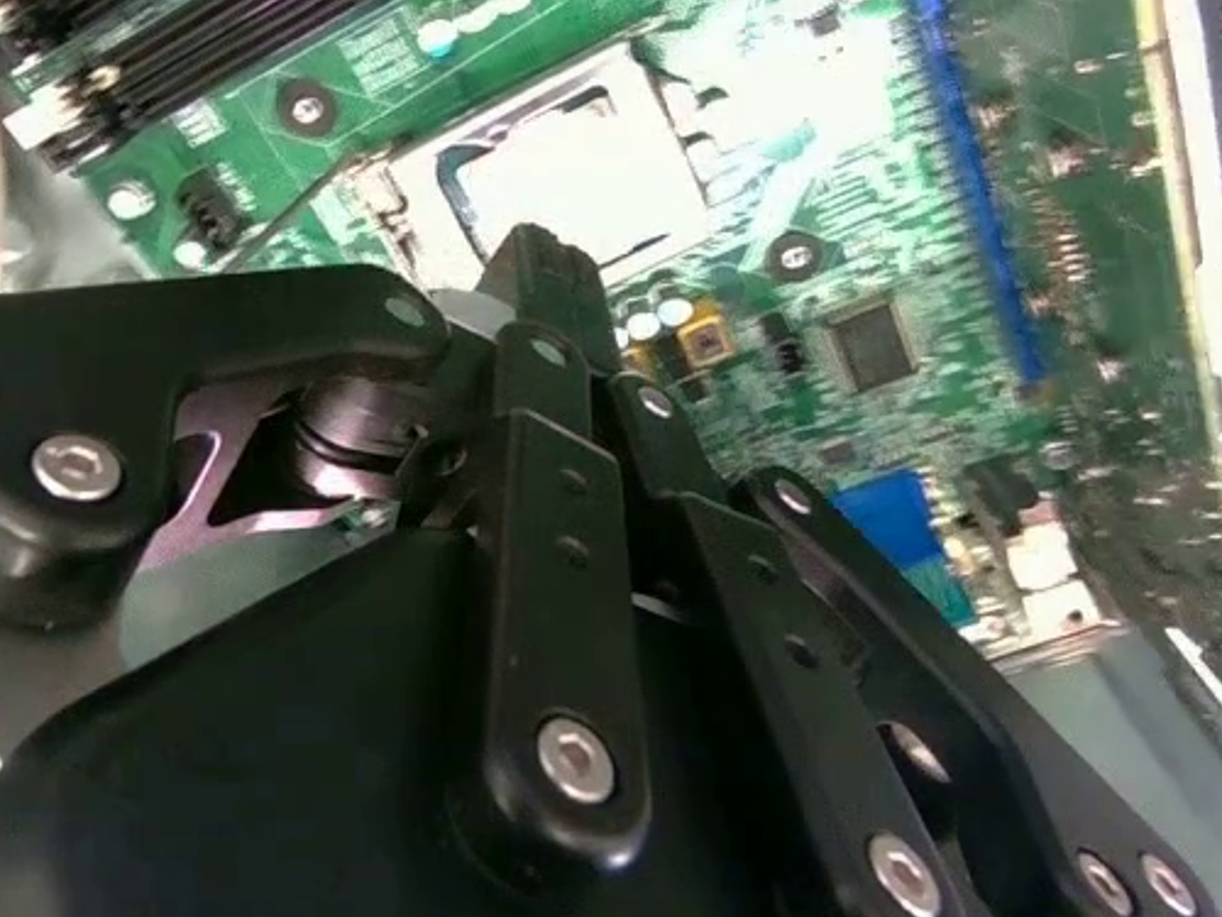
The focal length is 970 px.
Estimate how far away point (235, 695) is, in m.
0.07
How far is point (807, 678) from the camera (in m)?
0.08
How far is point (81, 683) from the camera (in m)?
0.07
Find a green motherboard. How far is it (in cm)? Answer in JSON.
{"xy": [768, 204], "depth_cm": 20.0}
